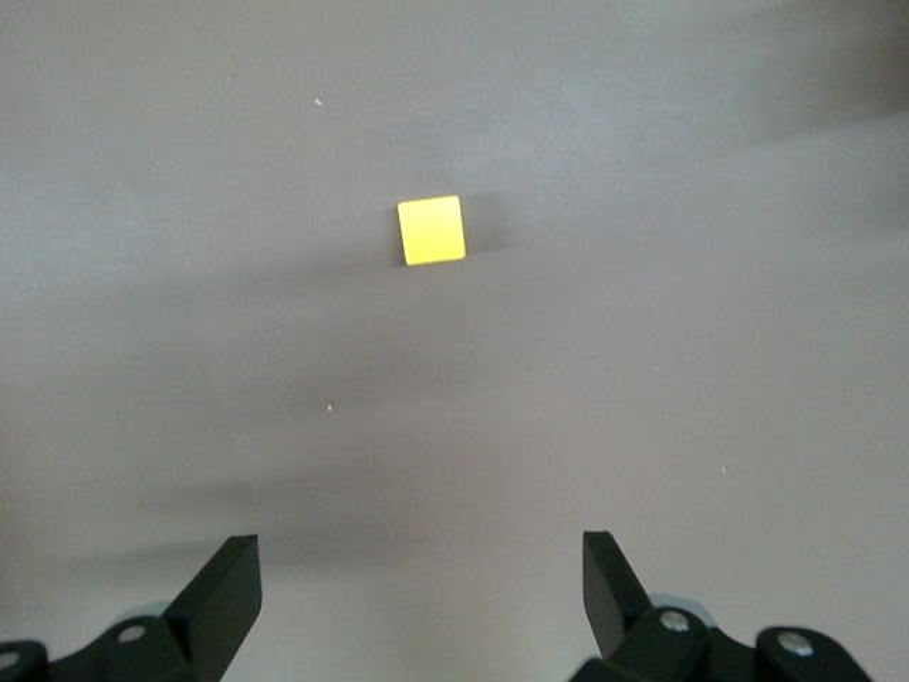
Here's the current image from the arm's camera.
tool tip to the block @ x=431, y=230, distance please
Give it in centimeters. 31.5 cm.
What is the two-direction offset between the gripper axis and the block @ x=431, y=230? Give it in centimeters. Left: 0.8 cm and up: 11.7 cm.
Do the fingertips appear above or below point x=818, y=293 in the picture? Below.
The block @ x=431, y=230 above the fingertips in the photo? Yes.
